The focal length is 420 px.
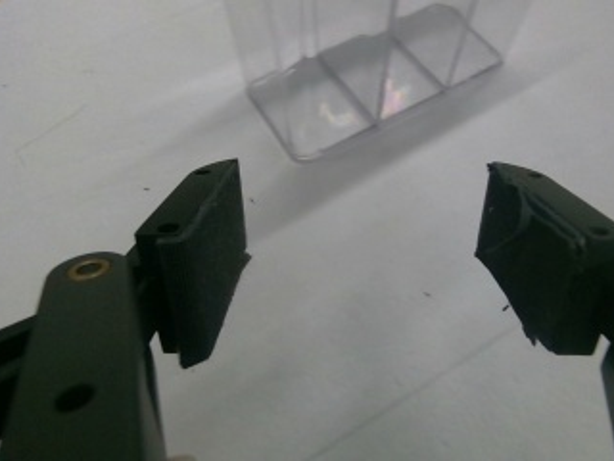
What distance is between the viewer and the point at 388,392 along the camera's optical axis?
14.3 cm

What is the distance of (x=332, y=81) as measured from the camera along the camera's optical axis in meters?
0.210

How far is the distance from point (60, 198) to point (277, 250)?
0.098 metres

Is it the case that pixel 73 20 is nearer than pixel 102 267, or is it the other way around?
pixel 102 267

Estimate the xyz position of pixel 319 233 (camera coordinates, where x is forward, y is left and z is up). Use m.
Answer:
(0.172, -0.005, -0.001)

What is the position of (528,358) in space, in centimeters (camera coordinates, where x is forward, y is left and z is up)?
(14.4, -8.0, -4.6)

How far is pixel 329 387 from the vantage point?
0.145 m

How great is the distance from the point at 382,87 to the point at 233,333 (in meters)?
0.138

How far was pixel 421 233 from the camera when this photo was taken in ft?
0.555

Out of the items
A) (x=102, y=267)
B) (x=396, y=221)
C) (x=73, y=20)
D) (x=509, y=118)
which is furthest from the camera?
(x=73, y=20)

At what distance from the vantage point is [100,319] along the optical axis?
67mm

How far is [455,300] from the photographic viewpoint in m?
0.156

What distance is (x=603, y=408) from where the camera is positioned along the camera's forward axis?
0.444 ft

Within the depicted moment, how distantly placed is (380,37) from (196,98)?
0.339ft

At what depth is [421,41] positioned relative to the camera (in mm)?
221

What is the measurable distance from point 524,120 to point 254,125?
0.130 metres

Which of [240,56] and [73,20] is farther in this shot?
[73,20]

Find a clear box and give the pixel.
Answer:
(375, 73)
